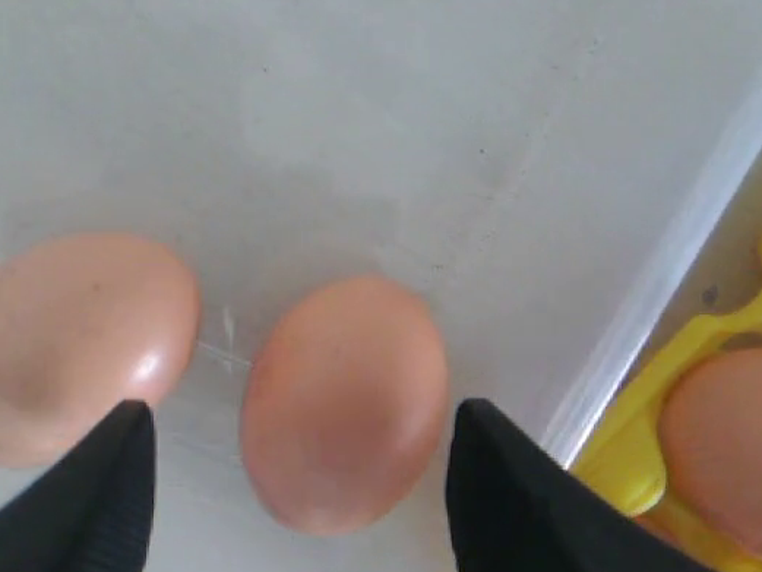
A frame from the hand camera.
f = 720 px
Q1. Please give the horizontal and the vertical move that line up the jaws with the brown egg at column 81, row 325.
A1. 4.1 cm to the left, 1.5 cm up

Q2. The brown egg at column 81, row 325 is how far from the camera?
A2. 13.1 cm

